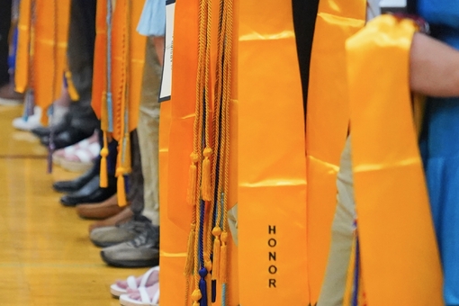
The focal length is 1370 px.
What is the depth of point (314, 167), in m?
3.52
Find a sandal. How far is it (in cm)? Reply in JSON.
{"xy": [132, 283], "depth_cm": 449.3}
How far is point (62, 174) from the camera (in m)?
5.97
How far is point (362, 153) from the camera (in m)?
3.11
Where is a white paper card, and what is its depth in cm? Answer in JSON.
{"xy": [167, 53], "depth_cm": 388.8}
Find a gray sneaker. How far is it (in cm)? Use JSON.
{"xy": [119, 232], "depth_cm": 495.9}
